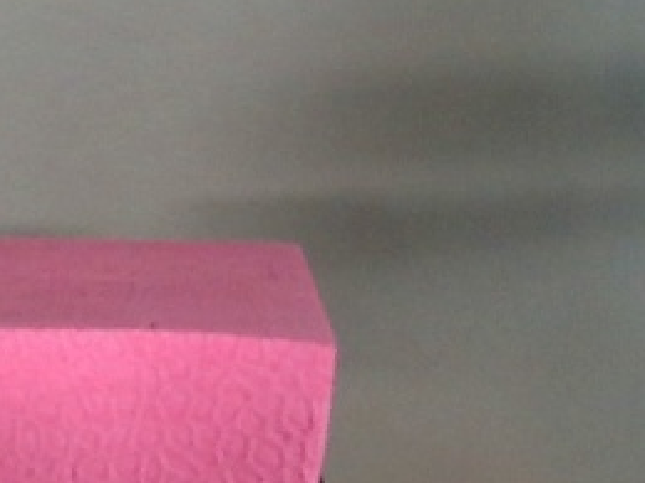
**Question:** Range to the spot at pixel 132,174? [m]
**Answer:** 0.296 meters from the camera.

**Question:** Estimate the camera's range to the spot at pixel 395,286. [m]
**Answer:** It's 0.330 meters away.

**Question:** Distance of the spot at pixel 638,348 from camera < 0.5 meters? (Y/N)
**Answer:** Y.

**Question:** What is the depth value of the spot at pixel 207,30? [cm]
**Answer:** Close to 29.3 centimeters.

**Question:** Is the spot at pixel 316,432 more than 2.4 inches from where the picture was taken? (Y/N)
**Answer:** Y.

